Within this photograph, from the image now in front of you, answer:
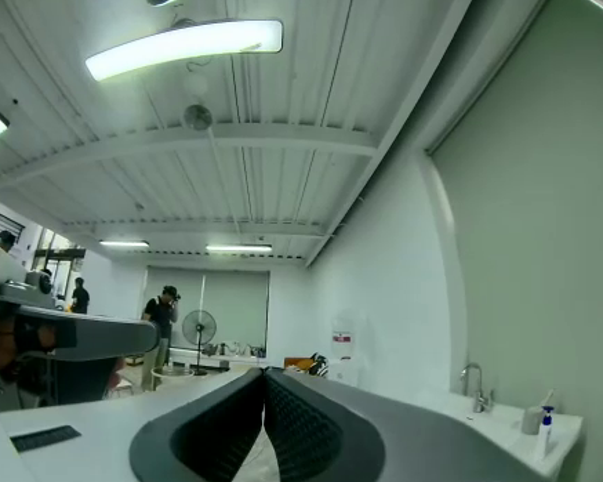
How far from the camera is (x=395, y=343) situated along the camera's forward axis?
5.418 ft

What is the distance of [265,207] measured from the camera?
10.417 ft

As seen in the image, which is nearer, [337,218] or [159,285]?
[337,218]

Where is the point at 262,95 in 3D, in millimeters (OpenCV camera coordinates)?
(-283, -1222, 1545)

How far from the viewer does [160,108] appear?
1.437 m

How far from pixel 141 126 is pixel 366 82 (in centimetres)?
206.8

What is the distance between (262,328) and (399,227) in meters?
3.977

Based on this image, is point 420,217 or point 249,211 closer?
point 420,217

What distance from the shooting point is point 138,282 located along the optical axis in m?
4.133

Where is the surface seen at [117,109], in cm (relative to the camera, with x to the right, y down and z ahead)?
(-162.2, -128.6, 130.6)

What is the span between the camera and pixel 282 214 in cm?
338.4

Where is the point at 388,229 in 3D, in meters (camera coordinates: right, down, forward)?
(0.870, -0.118, 2.045)

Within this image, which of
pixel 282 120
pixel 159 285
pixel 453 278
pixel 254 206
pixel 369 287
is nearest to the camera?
pixel 453 278

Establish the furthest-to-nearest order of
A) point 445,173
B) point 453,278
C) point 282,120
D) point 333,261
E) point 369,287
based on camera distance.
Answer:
point 333,261 → point 369,287 → point 282,120 → point 445,173 → point 453,278

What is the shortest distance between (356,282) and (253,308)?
2.981 m

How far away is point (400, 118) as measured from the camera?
1547 mm

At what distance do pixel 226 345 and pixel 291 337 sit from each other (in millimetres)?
1592

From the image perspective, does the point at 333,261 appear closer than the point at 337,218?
No

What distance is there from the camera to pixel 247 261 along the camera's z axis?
499.4cm

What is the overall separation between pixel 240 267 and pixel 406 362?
13.790 feet

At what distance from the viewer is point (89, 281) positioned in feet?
12.336

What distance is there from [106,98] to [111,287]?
4.900 metres

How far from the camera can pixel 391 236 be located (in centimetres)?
199.3
